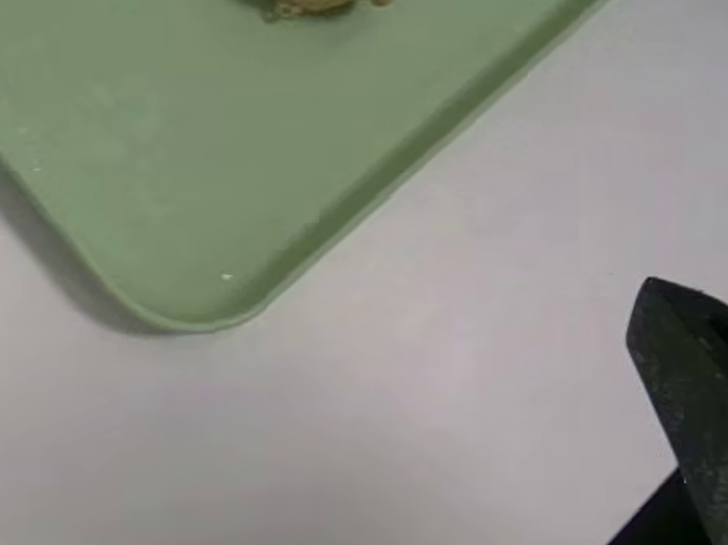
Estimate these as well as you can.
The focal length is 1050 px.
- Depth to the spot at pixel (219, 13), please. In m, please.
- 0.320 m
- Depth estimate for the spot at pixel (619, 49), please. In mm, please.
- 387 mm
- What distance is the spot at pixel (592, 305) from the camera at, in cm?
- 37.1 cm
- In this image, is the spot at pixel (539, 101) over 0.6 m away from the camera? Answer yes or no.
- no
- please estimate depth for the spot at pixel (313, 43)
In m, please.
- 0.333 m
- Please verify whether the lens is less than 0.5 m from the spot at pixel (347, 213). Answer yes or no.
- yes
